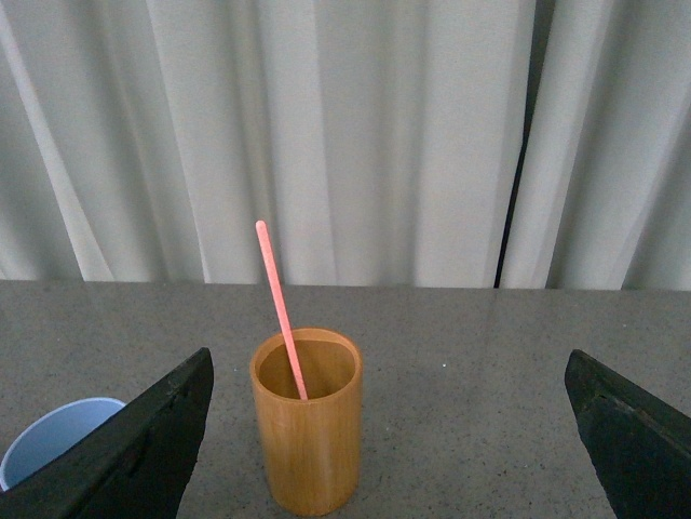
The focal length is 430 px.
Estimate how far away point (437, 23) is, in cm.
46.1
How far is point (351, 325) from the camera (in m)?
0.555
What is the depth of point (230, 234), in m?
0.603
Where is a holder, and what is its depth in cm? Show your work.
Position in the image: (309, 427)
Opposite edges: (258, 421), (360, 421)
Size in the image = 360 − 258 = 102 px
Actual size ≈ 7.2 cm
Depth = focal length × actual size / size in the image = 430 × 7.2 / 102 = 30.4 cm
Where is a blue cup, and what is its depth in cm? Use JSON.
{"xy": [49, 438], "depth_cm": 29.7}
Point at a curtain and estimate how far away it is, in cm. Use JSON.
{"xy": [520, 162], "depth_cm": 55.8}
